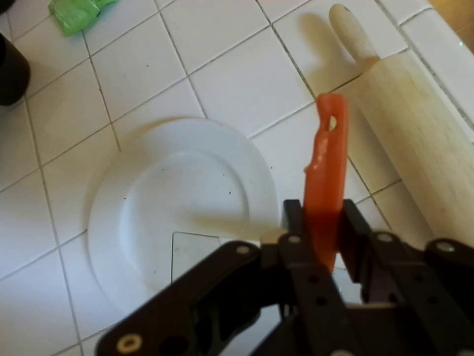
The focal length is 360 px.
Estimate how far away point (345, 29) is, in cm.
33.7
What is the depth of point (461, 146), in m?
0.26
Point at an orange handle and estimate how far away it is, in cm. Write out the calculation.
Pixel: (328, 141)
Opposite edges: (305, 180), (344, 184)
Apparent size = √((344 - 305)² + (184 - 180)²) = 39 px
True size ≈ 1.7 cm
Depth = focal length × true size / apparent size = 360 × 1.7 / 39 = 15.7 cm
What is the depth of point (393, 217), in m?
0.32
